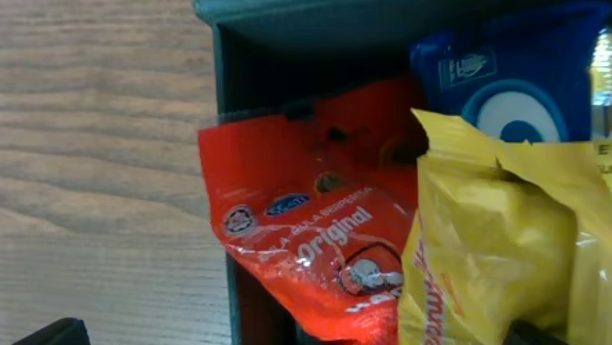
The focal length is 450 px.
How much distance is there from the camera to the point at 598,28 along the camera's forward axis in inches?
5.36

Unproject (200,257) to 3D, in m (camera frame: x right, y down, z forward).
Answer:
(-0.048, 0.039, 0.202)

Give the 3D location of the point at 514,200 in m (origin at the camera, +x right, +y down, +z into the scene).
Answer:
(0.040, 0.006, 0.088)

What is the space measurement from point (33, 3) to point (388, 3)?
0.19 metres

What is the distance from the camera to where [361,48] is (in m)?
0.15

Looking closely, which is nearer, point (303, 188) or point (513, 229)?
point (513, 229)

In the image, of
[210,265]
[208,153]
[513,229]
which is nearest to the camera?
[513,229]

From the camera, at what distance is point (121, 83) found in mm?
211

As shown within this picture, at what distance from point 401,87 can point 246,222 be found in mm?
78

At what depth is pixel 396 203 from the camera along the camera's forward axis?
4.84 inches

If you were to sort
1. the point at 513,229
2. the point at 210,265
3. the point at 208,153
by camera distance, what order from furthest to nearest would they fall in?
the point at 210,265
the point at 208,153
the point at 513,229

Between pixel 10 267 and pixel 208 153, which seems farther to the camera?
pixel 10 267

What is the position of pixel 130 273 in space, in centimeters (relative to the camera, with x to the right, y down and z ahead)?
(-8.3, 4.8, 20.7)

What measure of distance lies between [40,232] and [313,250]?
0.17 m

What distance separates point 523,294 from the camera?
0.292 ft

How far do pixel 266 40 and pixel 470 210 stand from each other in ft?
0.26

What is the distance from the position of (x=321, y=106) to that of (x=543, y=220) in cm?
8.1

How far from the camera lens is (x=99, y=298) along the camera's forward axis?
0.21m

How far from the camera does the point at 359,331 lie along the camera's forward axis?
0.438ft

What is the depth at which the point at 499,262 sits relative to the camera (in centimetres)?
8.9

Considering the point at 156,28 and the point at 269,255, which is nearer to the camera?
the point at 269,255

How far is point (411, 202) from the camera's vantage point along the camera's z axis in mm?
124
